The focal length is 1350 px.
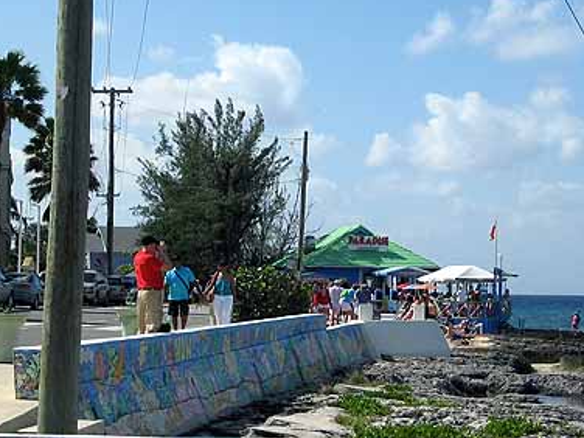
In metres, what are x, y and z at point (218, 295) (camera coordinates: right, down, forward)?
(-1.43, 1.50, 26.37)

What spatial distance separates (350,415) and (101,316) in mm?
29359

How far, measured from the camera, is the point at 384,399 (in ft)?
75.6

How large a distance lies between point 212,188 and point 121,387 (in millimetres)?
34963

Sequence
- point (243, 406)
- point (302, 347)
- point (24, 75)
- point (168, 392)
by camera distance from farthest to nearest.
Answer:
point (24, 75) > point (302, 347) > point (243, 406) > point (168, 392)

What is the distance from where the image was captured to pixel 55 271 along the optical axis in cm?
1179

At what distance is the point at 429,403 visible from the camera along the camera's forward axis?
74.6ft

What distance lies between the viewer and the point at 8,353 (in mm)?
20535

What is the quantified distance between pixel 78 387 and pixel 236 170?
3774 cm

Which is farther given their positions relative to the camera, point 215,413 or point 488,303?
point 488,303

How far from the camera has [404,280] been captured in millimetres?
69370

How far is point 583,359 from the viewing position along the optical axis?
151 ft

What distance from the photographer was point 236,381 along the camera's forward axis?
21.1 meters

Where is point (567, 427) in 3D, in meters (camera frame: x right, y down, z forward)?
(3.74, 2.84, 18.17)

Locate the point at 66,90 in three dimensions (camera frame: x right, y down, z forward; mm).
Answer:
(-1944, -1105, 11701)

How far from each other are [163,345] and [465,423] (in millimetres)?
4395

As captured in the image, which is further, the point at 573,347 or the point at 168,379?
the point at 573,347

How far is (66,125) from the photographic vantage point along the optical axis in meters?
11.7

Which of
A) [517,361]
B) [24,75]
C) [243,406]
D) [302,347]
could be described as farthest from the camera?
[24,75]

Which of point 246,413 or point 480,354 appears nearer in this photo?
point 246,413

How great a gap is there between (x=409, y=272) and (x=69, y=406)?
48394 mm

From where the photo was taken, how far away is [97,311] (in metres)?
54.1

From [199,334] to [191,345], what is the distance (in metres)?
0.57
